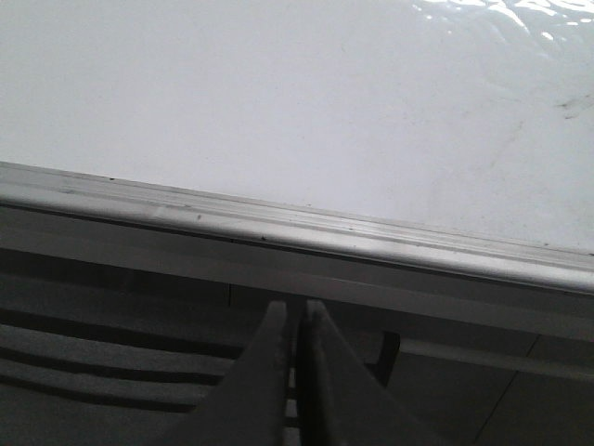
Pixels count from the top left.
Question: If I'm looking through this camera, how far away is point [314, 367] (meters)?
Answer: 0.084 meters

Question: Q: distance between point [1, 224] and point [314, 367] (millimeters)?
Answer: 211 millimeters

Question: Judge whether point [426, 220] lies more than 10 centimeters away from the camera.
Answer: Yes

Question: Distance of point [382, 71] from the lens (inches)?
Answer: 9.1 inches

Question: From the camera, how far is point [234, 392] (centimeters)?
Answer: 7.3 centimeters

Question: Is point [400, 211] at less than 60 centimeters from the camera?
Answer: Yes

